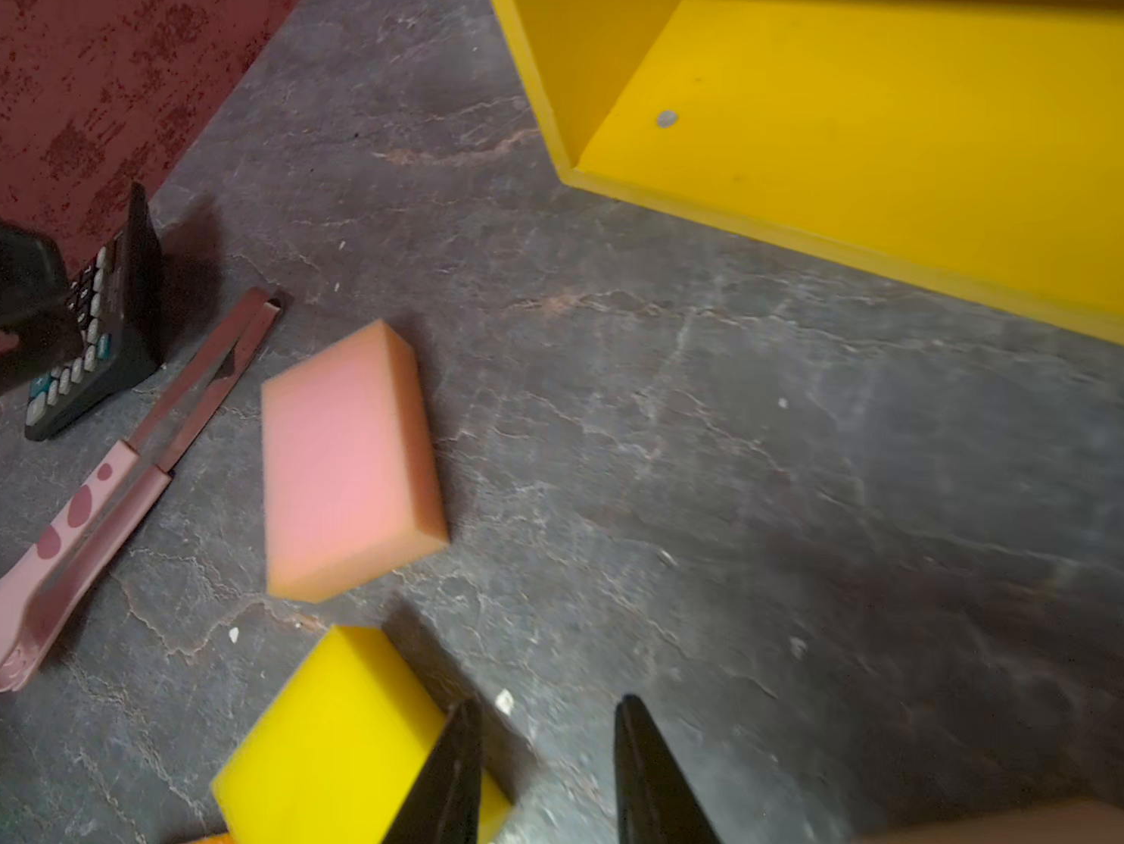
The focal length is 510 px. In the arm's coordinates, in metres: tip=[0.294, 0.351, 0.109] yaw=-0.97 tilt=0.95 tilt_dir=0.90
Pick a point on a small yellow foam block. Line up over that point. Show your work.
Small yellow foam block: pixel (313, 783)
Going straight down, the gripper lands at: (637, 706)
Offset right in the image ≈ -0.107 m
Offset up in the image ≈ -0.021 m
Image right, in the arm's axes = (cos(yaw), sin(yaw)) = (cos(-0.97), sin(-0.97)) = (0.565, -0.825)
Image up, in the arm's axes = (-sin(yaw), cos(yaw)) = (0.825, 0.565)
Move = offset right · image right + offset up · image up = -0.107 · (0.565, -0.825) + (-0.021) · (0.825, 0.565) = (-0.078, 0.076) m
Goal = tip + move = (0.294, 0.351) + (-0.078, 0.076) = (0.216, 0.427) m
Distance to move = √((-0.078)² + 0.076²) = 0.109 m
Lined up to begin with (within 0.02 m)? 0.109 ≥ 0.02, so no
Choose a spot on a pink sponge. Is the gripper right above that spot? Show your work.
Pink sponge: pixel (353, 496)
Going straight down, the gripper lands at: (637, 706)
Offset right in the image ≈ -0.104 m
Offset up in the image ≈ 0.073 m
Image right, in the arm's axes = (cos(yaw), sin(yaw)) = (cos(-0.97), sin(-0.97)) = (0.565, -0.825)
Image up, in the arm's axes = (-sin(yaw), cos(yaw)) = (0.825, 0.565)
Move = offset right · image right + offset up · image up = -0.104 · (0.565, -0.825) + 0.073 · (0.825, 0.565) = (0.001, 0.127) m
Goal = tip + move = (0.294, 0.351) + (0.001, 0.127) = (0.295, 0.478) m
Distance to move = √(0.001² + 0.127²) = 0.127 m
Lined up (within 0.02 m)? 0.127 ≥ 0.02, so no
